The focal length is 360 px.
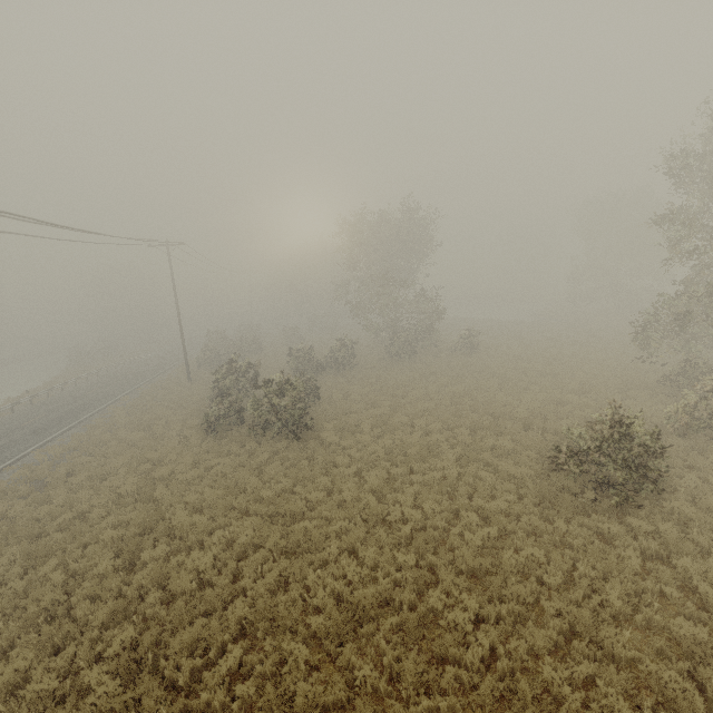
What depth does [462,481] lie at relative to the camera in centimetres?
1223

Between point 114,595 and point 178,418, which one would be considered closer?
point 114,595

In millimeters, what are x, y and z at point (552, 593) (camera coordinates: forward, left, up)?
(7883, -4323, -5235)

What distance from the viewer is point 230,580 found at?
9281 mm

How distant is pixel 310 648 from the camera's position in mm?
7414

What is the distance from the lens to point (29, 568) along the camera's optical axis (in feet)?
34.4

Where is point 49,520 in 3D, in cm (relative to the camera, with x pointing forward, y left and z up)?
(1281, 1103, -591)

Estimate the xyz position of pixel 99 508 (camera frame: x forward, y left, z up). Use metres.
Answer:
(12.66, 9.12, -5.40)

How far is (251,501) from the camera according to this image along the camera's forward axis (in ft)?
40.9

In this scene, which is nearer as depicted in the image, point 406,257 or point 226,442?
point 226,442

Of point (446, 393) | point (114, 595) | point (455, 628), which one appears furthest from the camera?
point (446, 393)

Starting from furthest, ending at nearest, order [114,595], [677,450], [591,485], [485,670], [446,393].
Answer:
[446,393]
[677,450]
[591,485]
[114,595]
[485,670]

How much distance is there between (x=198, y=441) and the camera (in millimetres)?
18062

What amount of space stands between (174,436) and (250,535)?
11.1m

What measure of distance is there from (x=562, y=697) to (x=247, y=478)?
36.1 feet

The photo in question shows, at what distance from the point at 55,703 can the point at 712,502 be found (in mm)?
16106

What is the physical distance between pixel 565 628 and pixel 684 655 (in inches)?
77.9

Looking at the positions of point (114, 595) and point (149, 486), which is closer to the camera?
point (114, 595)

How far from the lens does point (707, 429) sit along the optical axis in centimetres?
1380
